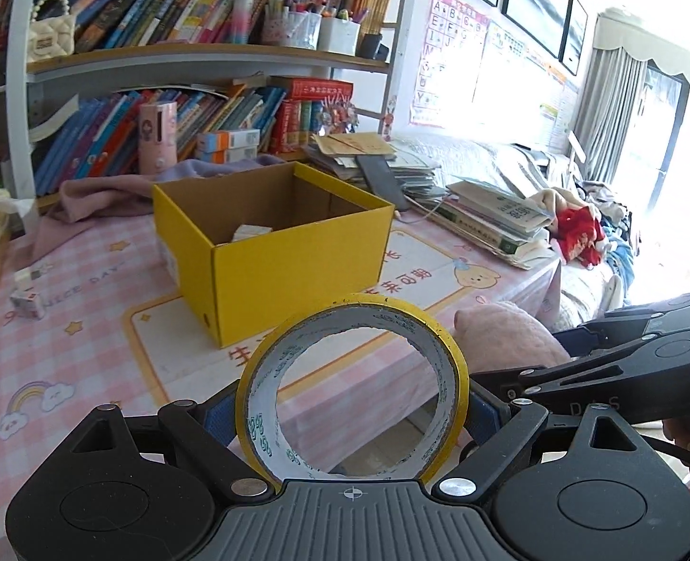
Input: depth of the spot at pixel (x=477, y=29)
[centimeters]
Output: 136.1 cm or so.
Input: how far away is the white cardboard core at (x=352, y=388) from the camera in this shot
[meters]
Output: Roughly 0.332 m.
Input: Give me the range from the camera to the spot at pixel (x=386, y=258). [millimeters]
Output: The depth is 559 mm.
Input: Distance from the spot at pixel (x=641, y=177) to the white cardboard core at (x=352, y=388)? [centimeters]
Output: Roughly 394.6 cm.
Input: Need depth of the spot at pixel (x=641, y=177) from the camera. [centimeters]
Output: 259.4 cm or so.
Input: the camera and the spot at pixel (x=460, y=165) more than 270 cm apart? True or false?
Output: false
